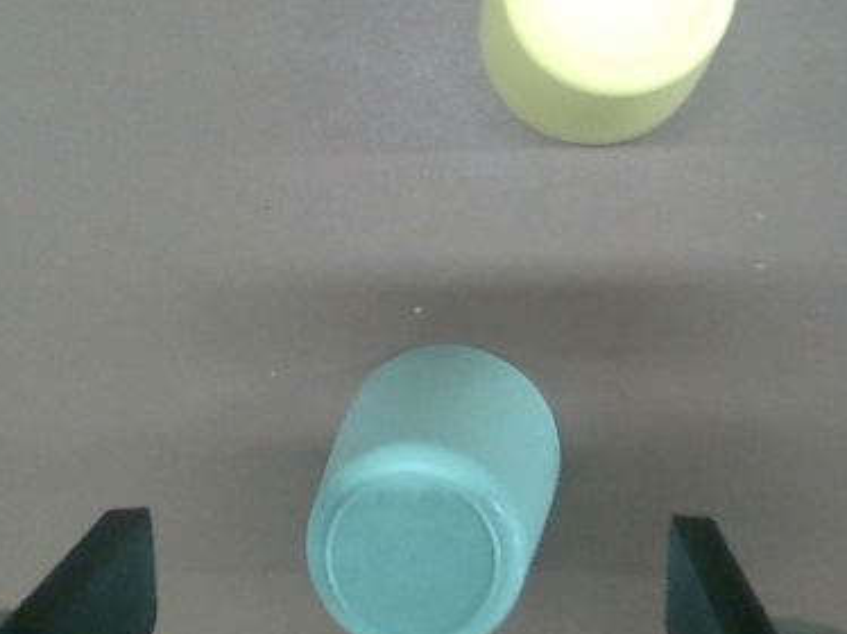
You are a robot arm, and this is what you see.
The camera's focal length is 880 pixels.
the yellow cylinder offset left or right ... right by 1.7 inches
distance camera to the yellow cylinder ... 8.2 inches
